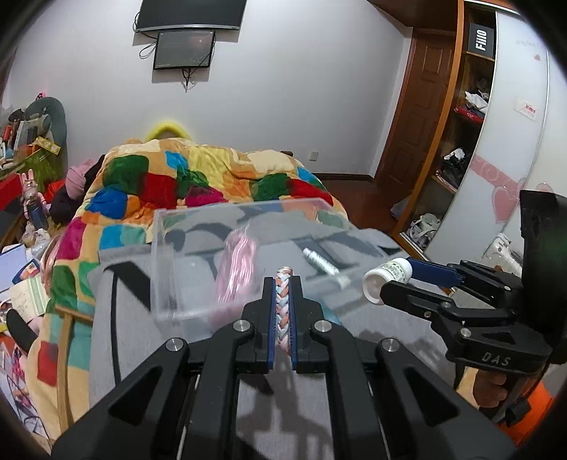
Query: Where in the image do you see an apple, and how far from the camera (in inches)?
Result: I don't see the apple anywhere in the frame.
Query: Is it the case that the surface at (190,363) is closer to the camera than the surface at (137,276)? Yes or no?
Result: Yes.
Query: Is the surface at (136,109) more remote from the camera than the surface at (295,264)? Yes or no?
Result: Yes.
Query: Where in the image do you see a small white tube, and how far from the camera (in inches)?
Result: (324,265), 12 inches
